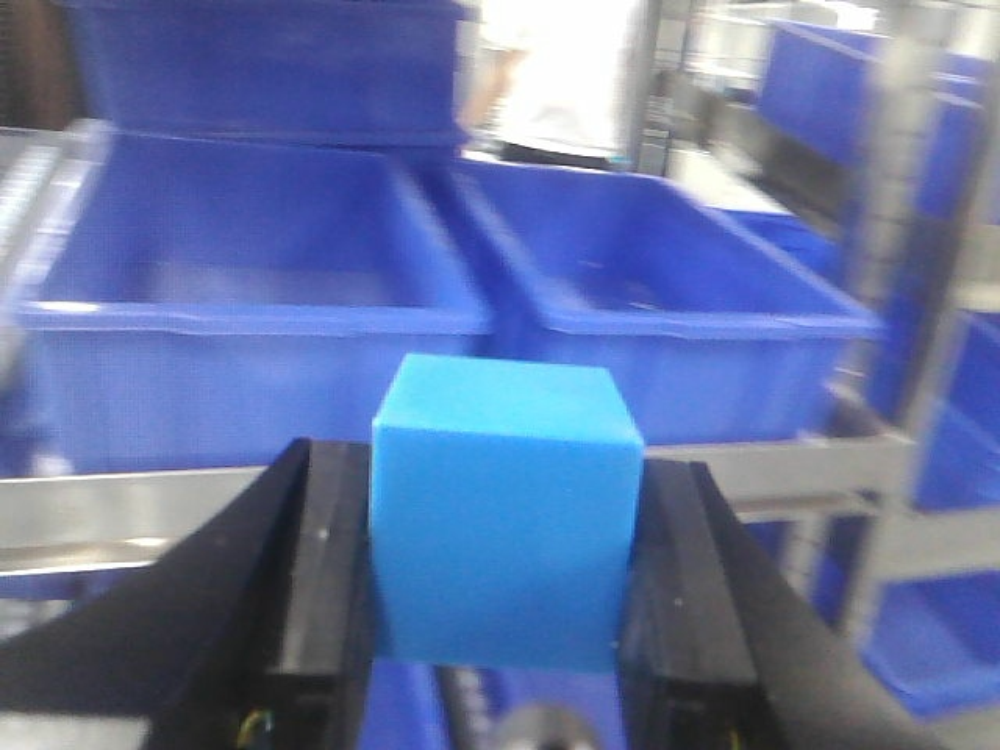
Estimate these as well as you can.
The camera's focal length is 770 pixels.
| the blue block located at (503, 507) distance to camera | 4.0 inches |
| width across the blue block located at (503, 507) | 1.4 inches |
